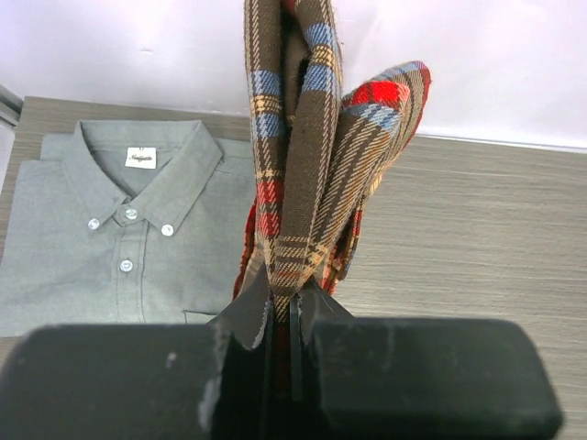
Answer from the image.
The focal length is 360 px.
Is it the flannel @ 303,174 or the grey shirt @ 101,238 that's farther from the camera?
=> the grey shirt
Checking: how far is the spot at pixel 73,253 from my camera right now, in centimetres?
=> approximately 37.2 cm
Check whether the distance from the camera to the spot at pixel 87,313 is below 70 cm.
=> yes
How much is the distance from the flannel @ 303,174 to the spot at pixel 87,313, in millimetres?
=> approximately 347 mm
